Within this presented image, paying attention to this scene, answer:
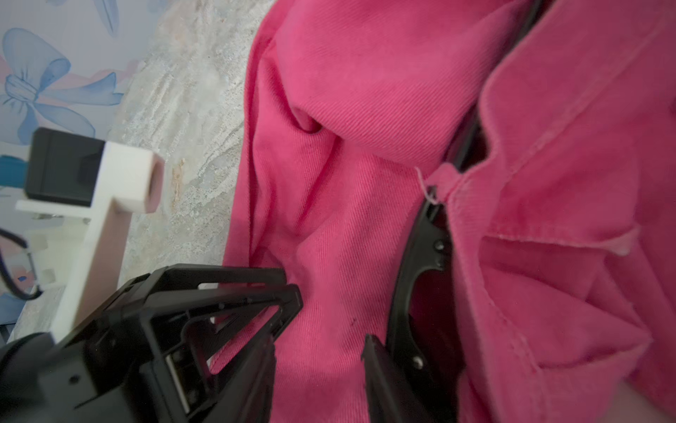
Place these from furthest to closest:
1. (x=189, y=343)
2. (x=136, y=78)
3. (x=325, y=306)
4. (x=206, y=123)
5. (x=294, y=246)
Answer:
(x=136, y=78) → (x=206, y=123) → (x=294, y=246) → (x=325, y=306) → (x=189, y=343)

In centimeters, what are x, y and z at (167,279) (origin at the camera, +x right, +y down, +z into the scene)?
(-9.6, 3.9, 14.6)

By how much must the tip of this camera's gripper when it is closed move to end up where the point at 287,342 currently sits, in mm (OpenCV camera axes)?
(-23, 26, 54)

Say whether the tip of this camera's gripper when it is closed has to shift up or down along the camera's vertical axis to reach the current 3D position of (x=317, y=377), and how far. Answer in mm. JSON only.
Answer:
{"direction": "down", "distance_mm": 41}

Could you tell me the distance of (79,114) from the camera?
37.7cm

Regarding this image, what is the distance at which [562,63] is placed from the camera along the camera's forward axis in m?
0.076

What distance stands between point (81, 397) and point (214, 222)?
154 millimetres

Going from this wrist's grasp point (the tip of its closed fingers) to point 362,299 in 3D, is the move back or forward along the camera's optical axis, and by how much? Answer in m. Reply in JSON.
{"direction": "forward", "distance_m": 0.041}

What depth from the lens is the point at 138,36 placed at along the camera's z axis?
0.409 metres

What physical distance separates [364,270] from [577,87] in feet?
0.359

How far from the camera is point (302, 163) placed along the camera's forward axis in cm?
15.1

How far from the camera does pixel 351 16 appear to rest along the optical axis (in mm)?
113

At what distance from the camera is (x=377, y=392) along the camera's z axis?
0.073 m

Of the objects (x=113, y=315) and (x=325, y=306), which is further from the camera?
(x=325, y=306)

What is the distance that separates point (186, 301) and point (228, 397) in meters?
0.061

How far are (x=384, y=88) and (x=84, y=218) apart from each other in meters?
0.146

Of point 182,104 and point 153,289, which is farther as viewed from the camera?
point 182,104

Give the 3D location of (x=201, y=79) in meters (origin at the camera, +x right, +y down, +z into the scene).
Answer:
(-0.151, -0.152, 0.294)

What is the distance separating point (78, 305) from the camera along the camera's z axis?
4.18 inches

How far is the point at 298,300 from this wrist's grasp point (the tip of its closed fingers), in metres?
0.055

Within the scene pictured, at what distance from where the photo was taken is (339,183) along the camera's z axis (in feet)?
0.509

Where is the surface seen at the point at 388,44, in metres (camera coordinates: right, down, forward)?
(0.030, -0.071, 0.109)

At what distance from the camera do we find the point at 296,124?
146mm

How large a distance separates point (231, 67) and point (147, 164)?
0.206 metres

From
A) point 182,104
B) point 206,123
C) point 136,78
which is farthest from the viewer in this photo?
point 136,78

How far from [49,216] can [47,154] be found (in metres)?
0.029

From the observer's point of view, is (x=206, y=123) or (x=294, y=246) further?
(x=206, y=123)
